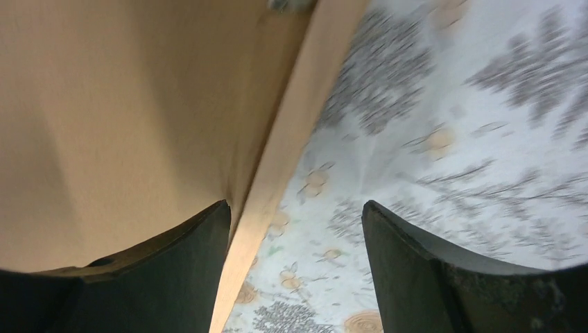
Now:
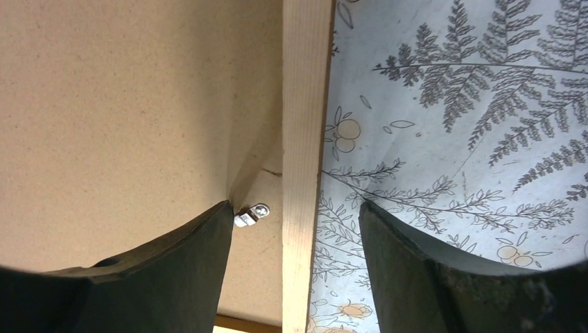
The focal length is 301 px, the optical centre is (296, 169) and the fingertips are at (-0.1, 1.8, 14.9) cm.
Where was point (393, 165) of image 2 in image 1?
[482, 164]
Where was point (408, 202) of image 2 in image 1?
[497, 195]
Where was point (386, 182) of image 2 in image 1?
[475, 180]
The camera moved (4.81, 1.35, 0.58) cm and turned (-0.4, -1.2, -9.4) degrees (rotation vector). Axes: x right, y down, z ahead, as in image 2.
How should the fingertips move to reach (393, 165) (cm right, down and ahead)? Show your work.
Match in image 1: (482, 164)
Lens distortion: small
Corrected for the turn = (482, 164) rotated by (0.4, 1.2, 9.4) degrees = (489, 193)
Disparity in x = 489 - 393 = 96 px
Pixels from centre = 489 - 296 = 193 px
Depth = (focal length × move right - pixels from centre × move ahead) / disparity = (301 × 4.81 - 193 × 0.58) / 96 = (1447.81 - 111.94) / 96 = 1335.87 / 96 = 13.9 cm
Right of the camera = (x - centre x) × depth / focal length = (393 - 296) × 13.9 / 301 = 4.5 cm
Down from the camera = (y - centre y) × depth / focal length = (165 - 169) × 13.9 / 301 = -0.2 cm
From the fingertips = (right, down, depth) - fingertips = (4.5, -0.2, 13.9) - (-0.1, 1.8, 14.9) = (4.6, -2.0, -1.0) cm
Between the fingers? no
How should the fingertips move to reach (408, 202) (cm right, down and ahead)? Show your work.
Match in image 1: (497, 195)
Lens distortion: small
Corrected for the turn = (497, 195) rotated by (0.4, 1.2, 9.4) degrees = (499, 227)
Disparity in x = 499 - 408 = 91 px
Pixels from centre = 499 - 296 = 203 px
Depth = (focal length × move right - pixels from centre × move ahead) / disparity = (301 × 4.81 - 203 × 0.58) / 91 = (1447.81 - 117.74) / 91 = 1330.07 / 91 = 14.6 cm
Right of the camera = (x - centre x) × depth / focal length = (408 - 296) × 14.6 / 301 = 5.4 cm
Down from the camera = (y - centre y) × depth / focal length = (202 - 169) × 14.6 / 301 = 1.6 cm
From the fingertips = (right, down, depth) - fingertips = (5.4, 1.6, 14.6) - (-0.1, 1.8, 14.9) = (5.5, -0.2, -0.3) cm
Between the fingers? no
